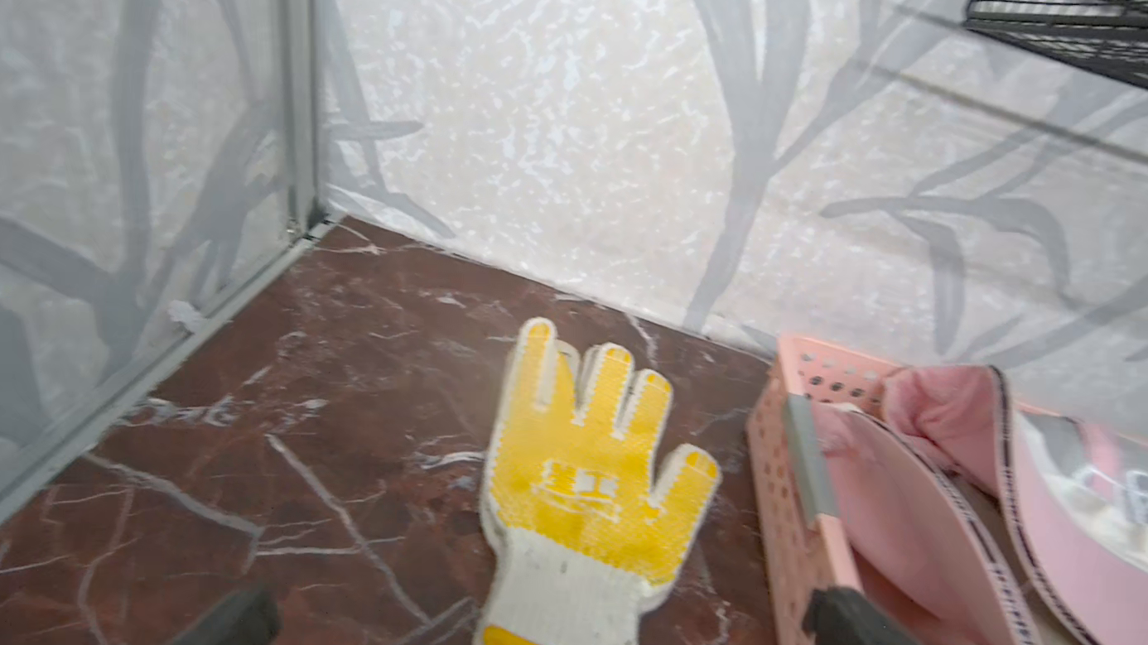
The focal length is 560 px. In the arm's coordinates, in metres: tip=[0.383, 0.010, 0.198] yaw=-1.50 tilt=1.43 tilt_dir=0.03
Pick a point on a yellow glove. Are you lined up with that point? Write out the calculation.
Yellow glove: at (594, 488)
Where the gripper would land, going straight down: below the image
Gap right in the image: about 0.074 m
Gap up in the image: about 0.162 m
Image right, in the arm's axes = (cos(yaw), sin(yaw)) = (cos(-1.50), sin(-1.50)) = (0.071, -0.997)
Image up, in the arm's axes = (-sin(yaw), cos(yaw)) = (0.997, 0.071)
Move = gap right * image right + gap up * image up = 0.074 * (0.071, -0.997) + 0.162 * (0.997, 0.071) = (0.167, -0.062) m
Target = tip + move = (0.383, 0.010) + (0.167, -0.062) = (0.550, -0.052) m
Distance to move = sqrt(0.167^2 + (-0.062)^2) = 0.178 m
Lined up (within 0.02 m)? 0.178 >= 0.02, so no
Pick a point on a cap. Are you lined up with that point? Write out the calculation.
Cap: at (1140, 600)
Where the gripper would land, going straight down: below the image
Gap right in the image: about 0.317 m
Gap up in the image: about 0.089 m
Image right, in the arm's axes = (cos(yaw), sin(yaw)) = (cos(-1.50), sin(-1.50)) = (0.071, -0.997)
Image up, in the arm's axes = (-sin(yaw), cos(yaw)) = (0.997, 0.071)
Move = gap right * image right + gap up * image up = 0.317 * (0.071, -0.997) + 0.089 * (0.997, 0.071) = (0.111, -0.310) m
Target = tip + move = (0.383, 0.010) + (0.111, -0.310) = (0.494, -0.300) m
Distance to move = sqrt(0.111^2 + (-0.310)^2) = 0.329 m
Lined up (within 0.02 m)? 0.329 >= 0.02, so no
